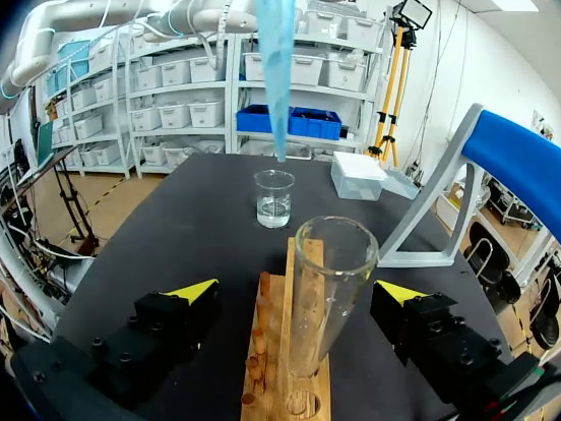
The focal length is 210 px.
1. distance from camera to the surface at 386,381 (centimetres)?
15.6 cm.
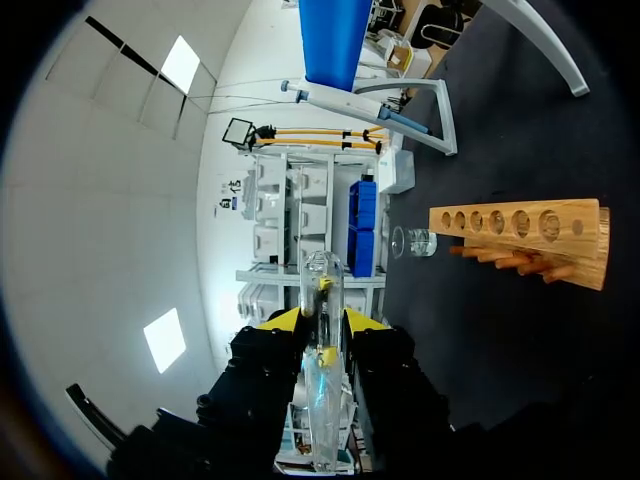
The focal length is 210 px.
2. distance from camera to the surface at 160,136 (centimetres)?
147.8 cm.
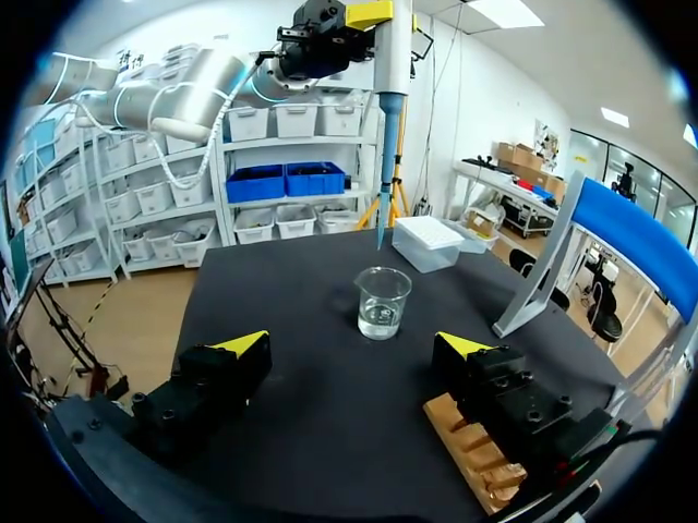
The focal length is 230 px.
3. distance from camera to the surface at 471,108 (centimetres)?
215.8 cm.
